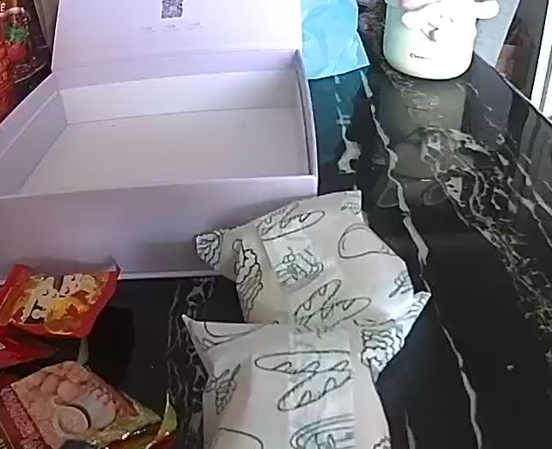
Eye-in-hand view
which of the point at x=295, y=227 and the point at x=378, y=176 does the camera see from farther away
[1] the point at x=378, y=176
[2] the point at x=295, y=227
1
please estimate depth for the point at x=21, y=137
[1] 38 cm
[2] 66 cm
1
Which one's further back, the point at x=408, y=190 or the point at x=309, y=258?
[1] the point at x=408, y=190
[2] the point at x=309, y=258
1
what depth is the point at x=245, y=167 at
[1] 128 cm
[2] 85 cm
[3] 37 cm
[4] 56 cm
3
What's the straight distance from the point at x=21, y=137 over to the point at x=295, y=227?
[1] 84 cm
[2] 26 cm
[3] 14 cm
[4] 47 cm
2
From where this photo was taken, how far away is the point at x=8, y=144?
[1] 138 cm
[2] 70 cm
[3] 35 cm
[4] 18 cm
3
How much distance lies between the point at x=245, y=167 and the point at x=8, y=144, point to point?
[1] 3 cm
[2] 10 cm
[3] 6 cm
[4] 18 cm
4
